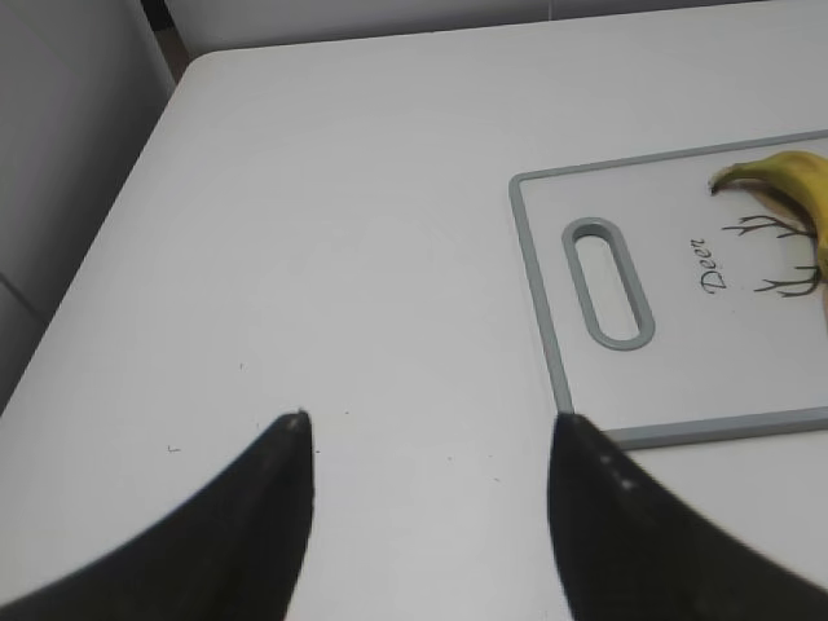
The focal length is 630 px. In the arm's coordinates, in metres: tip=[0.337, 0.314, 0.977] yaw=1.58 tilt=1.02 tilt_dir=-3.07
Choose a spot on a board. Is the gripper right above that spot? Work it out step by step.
Board: at (673, 375)
Where the gripper would land: below the picture
Offset right in the picture: about 0.122 m
Offset up in the picture: about 0.143 m
Picture right, in the arm's axes = (cos(yaw), sin(yaw)) = (cos(1.58), sin(1.58)) = (-0.009, 1.000)
Picture up, in the arm's axes = (-sin(yaw), cos(yaw)) = (-1.000, -0.009)
Move = offset right * picture right + offset up * picture up = 0.122 * (-0.009, 1.000) + 0.143 * (-1.000, -0.009) = (-0.144, 0.121) m
New position = tip + move = (0.337, 0.314) + (-0.144, 0.121) = (0.193, 0.435) m
Distance to move = sqrt((-0.144)^2 + 0.121^2) = 0.188 m
Lined up (within 0.02 m)? 0.188 >= 0.02, so no
